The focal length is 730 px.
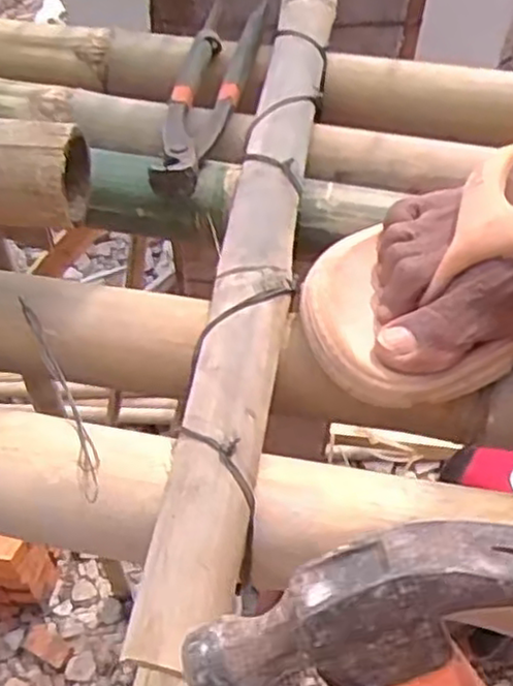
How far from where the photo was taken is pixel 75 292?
0.389 metres

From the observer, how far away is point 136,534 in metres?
0.318

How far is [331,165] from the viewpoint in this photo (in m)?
0.478

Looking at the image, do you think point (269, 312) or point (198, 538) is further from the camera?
point (269, 312)

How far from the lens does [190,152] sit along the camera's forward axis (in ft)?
1.434

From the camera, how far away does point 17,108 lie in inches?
19.56

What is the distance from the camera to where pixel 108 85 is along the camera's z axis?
1.805ft

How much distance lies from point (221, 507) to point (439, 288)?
0.472ft

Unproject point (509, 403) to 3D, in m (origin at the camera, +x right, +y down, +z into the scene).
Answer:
(0.123, 0.030, 0.362)

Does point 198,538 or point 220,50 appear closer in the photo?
point 198,538

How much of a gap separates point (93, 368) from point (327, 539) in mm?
152

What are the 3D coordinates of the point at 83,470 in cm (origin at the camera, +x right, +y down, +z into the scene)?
(-7.6, 5.6, 31.9)

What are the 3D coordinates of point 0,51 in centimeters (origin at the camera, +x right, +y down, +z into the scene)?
(-19.2, -21.8, 55.3)

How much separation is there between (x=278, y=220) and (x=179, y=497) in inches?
6.97

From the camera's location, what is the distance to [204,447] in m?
0.317

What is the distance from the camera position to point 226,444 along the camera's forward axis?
31.4 centimetres

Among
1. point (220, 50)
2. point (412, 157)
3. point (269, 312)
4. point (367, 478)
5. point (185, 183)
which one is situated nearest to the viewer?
point (367, 478)

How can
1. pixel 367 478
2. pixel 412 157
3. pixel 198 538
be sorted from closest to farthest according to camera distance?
pixel 198 538, pixel 367 478, pixel 412 157

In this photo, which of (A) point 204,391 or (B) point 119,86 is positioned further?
(B) point 119,86

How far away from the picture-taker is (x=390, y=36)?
958 millimetres

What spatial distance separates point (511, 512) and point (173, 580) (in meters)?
0.148

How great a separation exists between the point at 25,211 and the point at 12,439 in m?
0.106

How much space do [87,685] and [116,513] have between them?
80.85 inches
